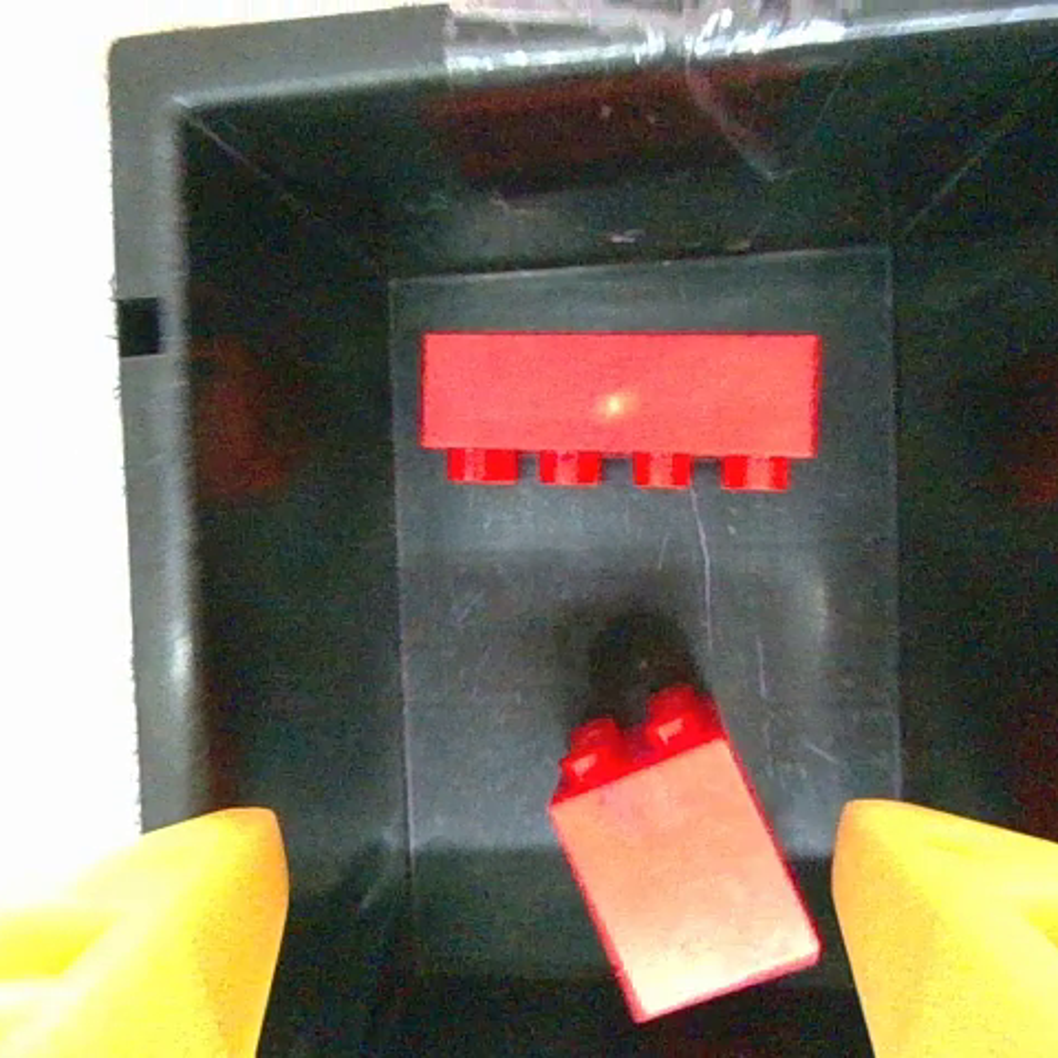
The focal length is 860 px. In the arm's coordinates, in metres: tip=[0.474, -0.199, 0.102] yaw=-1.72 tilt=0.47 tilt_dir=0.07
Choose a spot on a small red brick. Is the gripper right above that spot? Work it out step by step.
Small red brick: pixel (686, 871)
Spot straight below the gripper: (594, 725)
Gap right in the picture ≈ 0.015 m
Gap up in the picture ≈ -0.018 m
Picture right, in the arm's axes = (cos(yaw), sin(yaw)) = (cos(-1.72), sin(-1.72)) = (-0.149, -0.989)
Picture up, in the arm's axes = (-sin(yaw), cos(yaw)) = (0.989, -0.149)
Move = gap right × picture right + gap up × picture up = 0.015 × (-0.149, -0.989) + (-0.018) × (0.989, -0.149) = (-0.020, -0.012) m
Goal = tip + move = (0.474, -0.199) + (-0.020, -0.012) = (0.454, -0.211) m
Distance to move = √((-0.020)² + (-0.012)²) = 0.023 m
Lined up (within 0.02 m)? 0.023 ≥ 0.02, so no
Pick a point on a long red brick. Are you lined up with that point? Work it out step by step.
Long red brick: pixel (618, 397)
Spot straight below the gripper: (594, 725)
Gap right in the picture ≈ 0.005 m
Gap up in the picture ≈ 0.056 m
Picture right, in the arm's axes = (cos(yaw), sin(yaw)) = (cos(-1.72), sin(-1.72)) = (-0.149, -0.989)
Picture up, in the arm's axes = (-sin(yaw), cos(yaw)) = (0.989, -0.149)
Move = gap right × picture right + gap up × picture up = 0.005 × (-0.149, -0.989) + 0.056 × (0.989, -0.149) = (0.055, -0.013) m
Goal = tip + move = (0.474, -0.199) + (0.055, -0.013) = (0.529, -0.212) m
Distance to move = √(0.055² + (-0.013)²) = 0.057 m
Lined up (within 0.02 m)? 0.057 ≥ 0.02, so no
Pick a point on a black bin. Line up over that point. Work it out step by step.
Black bin: pixel (294, 552)
Spot straight below the gripper: (594, 725)
Gap right in the picture ≈ -0.043 m
Gap up in the picture ≈ 0.032 m
Picture right, in the arm's axes = (cos(yaw), sin(yaw)) = (cos(-1.72), sin(-1.72)) = (-0.149, -0.989)
Picture up, in the arm's axes = (-sin(yaw), cos(yaw)) = (0.989, -0.149)
Move = gap right × picture right + gap up × picture up = -0.043 × (-0.149, -0.989) + 0.032 × (0.989, -0.149) = (0.038, 0.038) m
Goal = tip + move = (0.474, -0.199) + (0.038, 0.038) = (0.512, -0.161) m
Distance to move = √(0.038² + 0.038²) = 0.054 m
Lined up before the move (within 0.02 m)? 0.054 ≥ 0.02, so no
